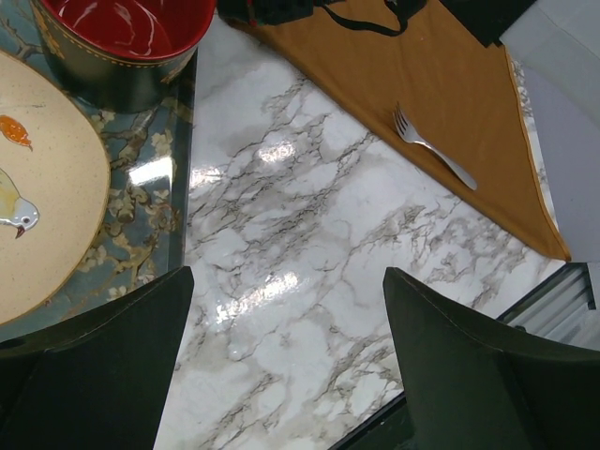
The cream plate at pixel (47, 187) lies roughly twenty-three centimetres from the fingertips.
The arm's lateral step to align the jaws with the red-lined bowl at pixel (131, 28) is fourteen centimetres to the left.
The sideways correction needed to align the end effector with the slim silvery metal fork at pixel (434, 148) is eighteen centimetres to the right.
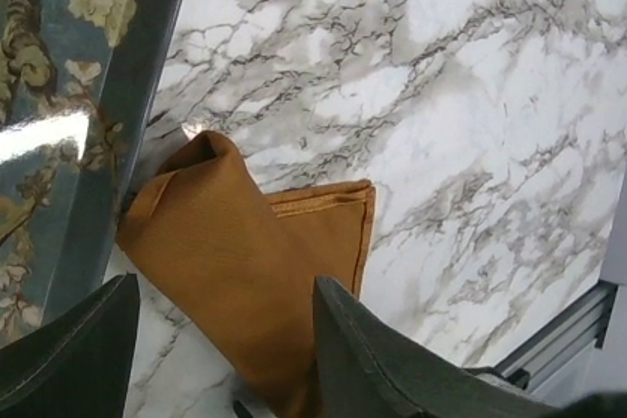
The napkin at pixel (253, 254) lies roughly eleven centimetres from the fingertips.
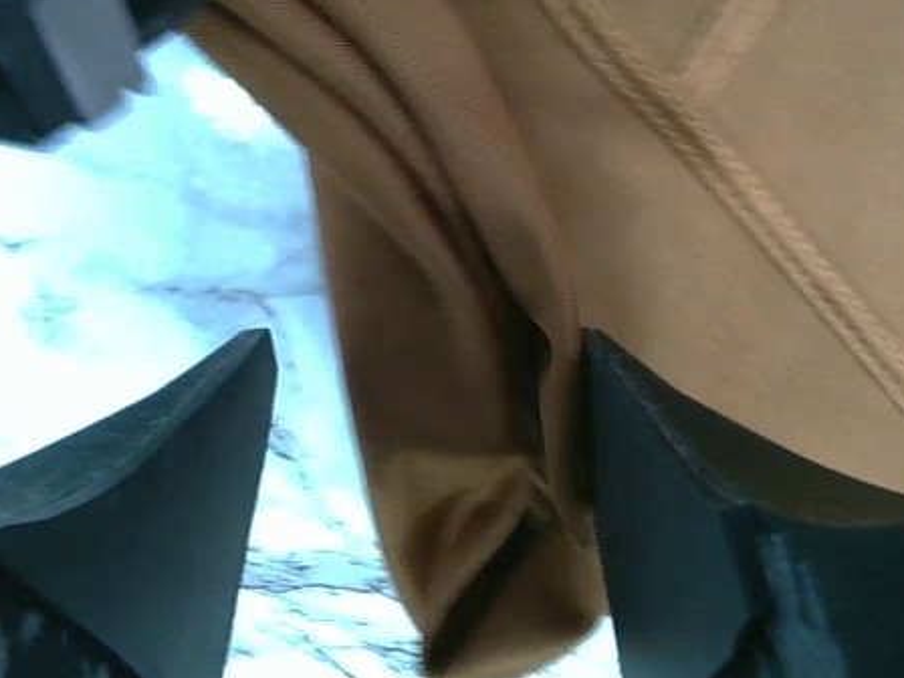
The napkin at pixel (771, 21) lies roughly nine centimetres from the fingertips.
